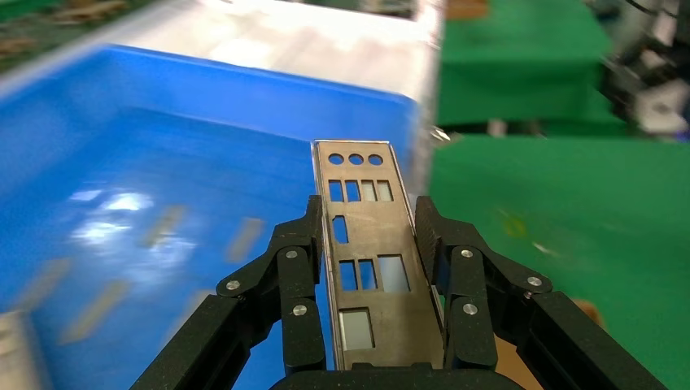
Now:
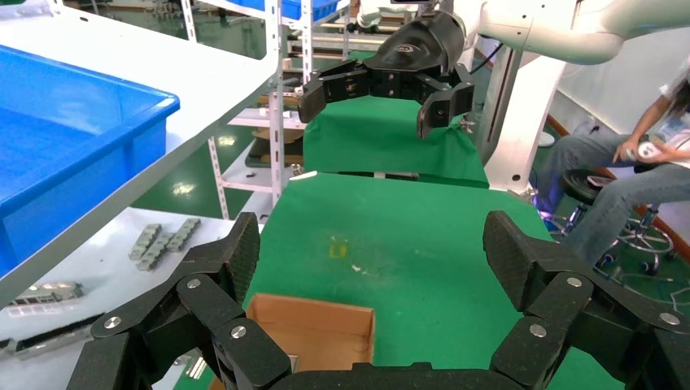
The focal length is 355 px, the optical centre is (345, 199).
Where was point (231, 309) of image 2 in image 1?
on the gripper
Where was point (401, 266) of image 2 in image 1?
[594, 245]
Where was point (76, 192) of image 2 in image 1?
hidden
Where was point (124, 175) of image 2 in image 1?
hidden
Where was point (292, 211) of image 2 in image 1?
[450, 183]
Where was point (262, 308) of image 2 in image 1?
hidden
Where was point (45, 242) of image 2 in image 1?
hidden
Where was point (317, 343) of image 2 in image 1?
hidden
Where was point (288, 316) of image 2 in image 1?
hidden
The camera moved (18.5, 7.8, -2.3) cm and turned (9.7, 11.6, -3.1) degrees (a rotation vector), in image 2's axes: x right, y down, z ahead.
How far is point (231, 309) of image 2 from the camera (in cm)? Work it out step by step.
Match in image 1: it moves with the camera, so can't triangulate
Estimated depth ≈ 9.3 cm
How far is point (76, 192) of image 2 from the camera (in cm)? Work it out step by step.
Match in image 1: hidden, so can't triangulate
Estimated depth ≈ 27.2 cm
